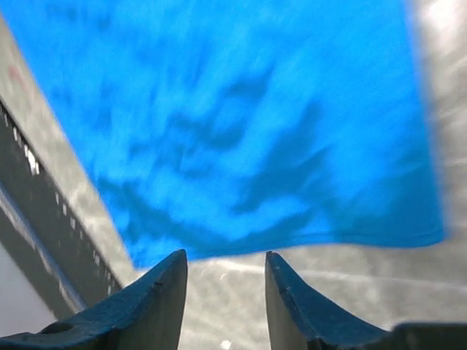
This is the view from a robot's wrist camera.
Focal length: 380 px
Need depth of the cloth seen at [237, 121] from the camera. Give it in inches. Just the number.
8.6

